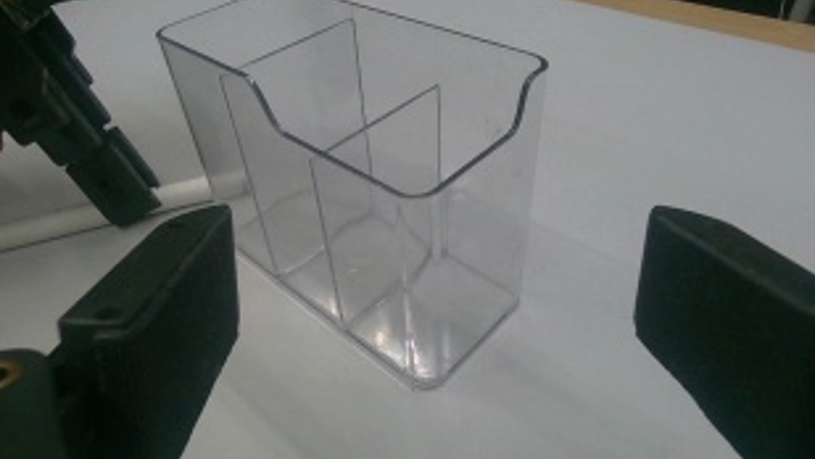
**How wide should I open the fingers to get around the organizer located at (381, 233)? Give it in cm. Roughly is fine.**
Approximately 13 cm.

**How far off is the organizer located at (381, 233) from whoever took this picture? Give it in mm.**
161 mm or so.

